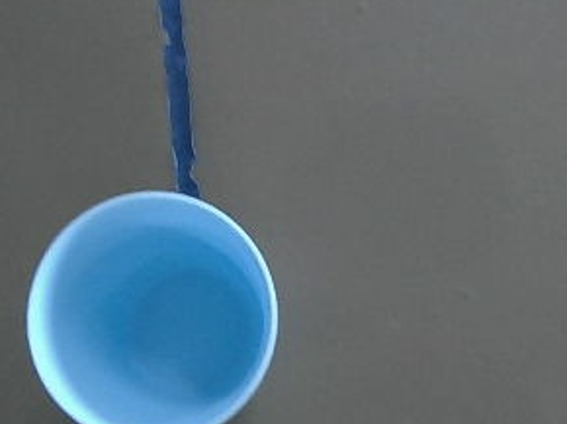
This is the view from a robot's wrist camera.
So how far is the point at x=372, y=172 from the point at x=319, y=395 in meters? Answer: 0.092
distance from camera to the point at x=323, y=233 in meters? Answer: 0.361
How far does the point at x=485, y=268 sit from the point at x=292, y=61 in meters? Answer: 0.115
